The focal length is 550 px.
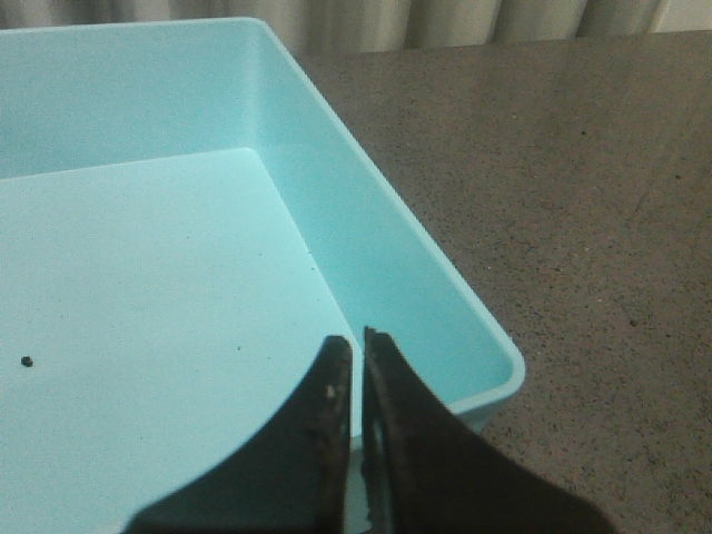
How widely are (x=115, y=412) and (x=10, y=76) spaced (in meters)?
0.20

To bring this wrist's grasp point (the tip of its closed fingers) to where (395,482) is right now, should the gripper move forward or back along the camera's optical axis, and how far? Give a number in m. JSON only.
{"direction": "back", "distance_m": 0.044}

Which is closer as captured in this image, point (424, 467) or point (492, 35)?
point (424, 467)

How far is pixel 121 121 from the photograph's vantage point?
0.37m

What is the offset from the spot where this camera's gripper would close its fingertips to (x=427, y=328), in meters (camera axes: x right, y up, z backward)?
(0.029, -0.001, -0.104)

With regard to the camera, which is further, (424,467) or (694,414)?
(694,414)

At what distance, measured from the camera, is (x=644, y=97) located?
1.923ft

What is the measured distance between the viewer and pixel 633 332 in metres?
0.34

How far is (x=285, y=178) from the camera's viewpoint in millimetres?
359

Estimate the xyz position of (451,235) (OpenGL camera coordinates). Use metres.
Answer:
(0.066, 0.007, -0.383)

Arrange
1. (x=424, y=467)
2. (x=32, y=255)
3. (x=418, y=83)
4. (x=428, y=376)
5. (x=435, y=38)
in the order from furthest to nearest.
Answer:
(x=435, y=38) → (x=418, y=83) → (x=32, y=255) → (x=428, y=376) → (x=424, y=467)

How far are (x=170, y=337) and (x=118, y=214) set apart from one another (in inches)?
4.24

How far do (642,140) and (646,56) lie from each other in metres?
0.23

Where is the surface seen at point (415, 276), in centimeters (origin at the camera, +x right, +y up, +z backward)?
(2.4, -1.3, -22.3)

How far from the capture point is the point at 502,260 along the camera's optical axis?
1.215 feet

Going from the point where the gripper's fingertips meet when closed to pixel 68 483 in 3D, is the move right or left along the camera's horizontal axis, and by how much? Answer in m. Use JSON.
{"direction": "left", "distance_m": 0.120}

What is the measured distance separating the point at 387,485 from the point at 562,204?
1.272ft

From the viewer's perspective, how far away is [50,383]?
0.861 feet

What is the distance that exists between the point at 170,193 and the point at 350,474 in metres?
0.34

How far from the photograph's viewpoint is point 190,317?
298 millimetres

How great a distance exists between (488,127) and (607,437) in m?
0.30

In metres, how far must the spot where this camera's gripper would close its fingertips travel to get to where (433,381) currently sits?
0.11

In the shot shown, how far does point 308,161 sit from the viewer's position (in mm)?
314

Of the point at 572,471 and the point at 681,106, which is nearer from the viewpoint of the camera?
the point at 572,471

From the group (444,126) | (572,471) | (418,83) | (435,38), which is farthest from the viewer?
(435,38)

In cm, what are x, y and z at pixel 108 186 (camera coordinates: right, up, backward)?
(-16.6, 3.9, -36.9)

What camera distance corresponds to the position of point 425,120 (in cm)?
49.7
